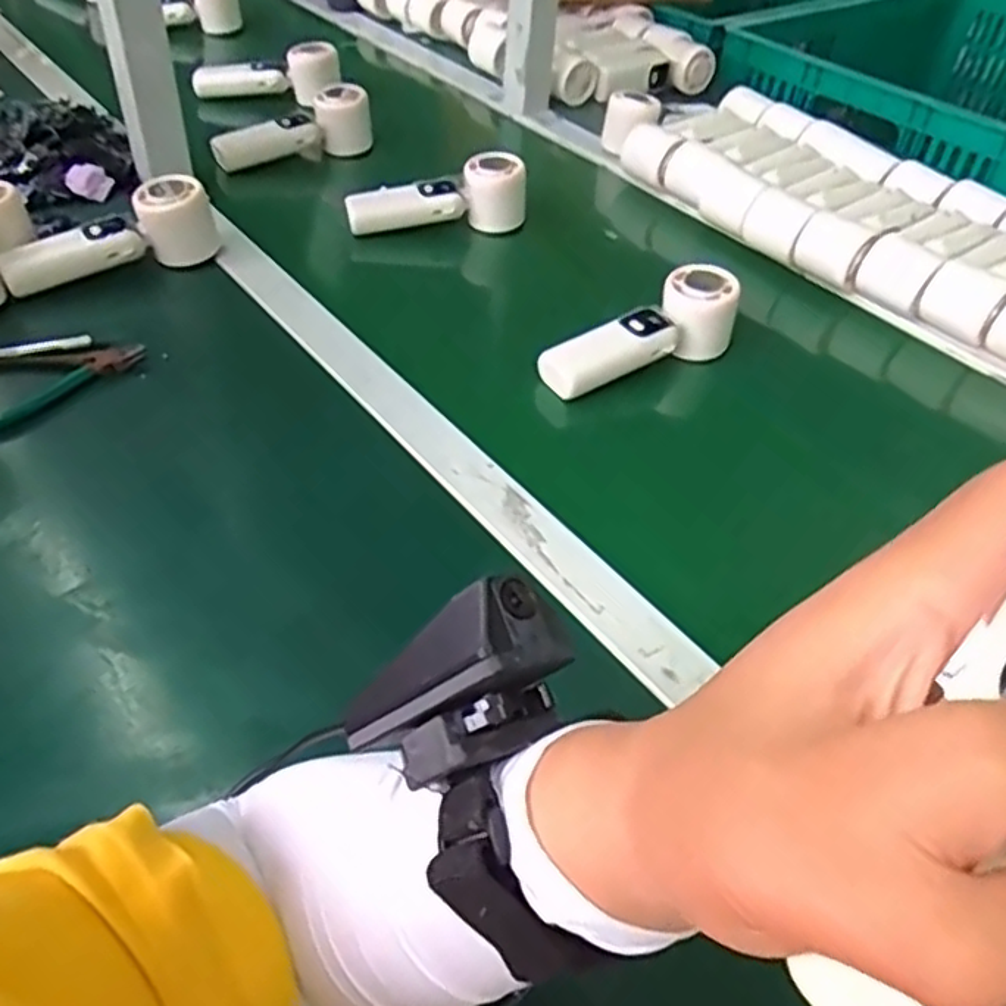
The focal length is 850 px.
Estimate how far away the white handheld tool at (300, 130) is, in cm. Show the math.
Edges: (210, 140), (371, 118)
True span parallel to the image plane ≈ 16.9 cm
Span in the image = √((371 − 210)² + (140 − 118)²) = 162 px
Distance from the camera = focal length × true span ÷ span in the image = 850 × 16.9 ÷ 162 = 88.7 cm
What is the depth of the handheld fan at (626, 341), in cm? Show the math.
Edges: (559, 398), (740, 285)
True span parallel to the image plane ≈ 16.3 cm
Span in the image = √((740 − 559)² + (398 − 285)²) = 213 px
Distance from the camera = focal length × true span ÷ span in the image = 850 × 16.3 ÷ 213 = 65.0 cm
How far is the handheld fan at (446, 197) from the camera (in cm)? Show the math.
Edges: (345, 197), (526, 195)
True span parallel to the image plane ≈ 17.1 cm
Span in the image = √((526 − 345)² + (197 − 195)²) = 181 px
Distance from the camera = focal length × true span ÷ span in the image = 850 × 17.1 ÷ 181 = 80.3 cm
